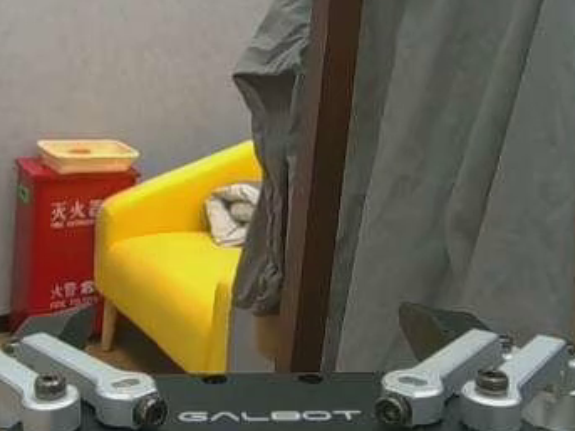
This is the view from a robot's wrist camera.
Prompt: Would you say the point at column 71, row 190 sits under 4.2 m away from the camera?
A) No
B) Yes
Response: B) Yes

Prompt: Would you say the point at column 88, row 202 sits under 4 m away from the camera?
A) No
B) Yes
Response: B) Yes

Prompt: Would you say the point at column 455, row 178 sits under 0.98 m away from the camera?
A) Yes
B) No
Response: A) Yes

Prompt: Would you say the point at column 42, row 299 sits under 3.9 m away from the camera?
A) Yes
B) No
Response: A) Yes

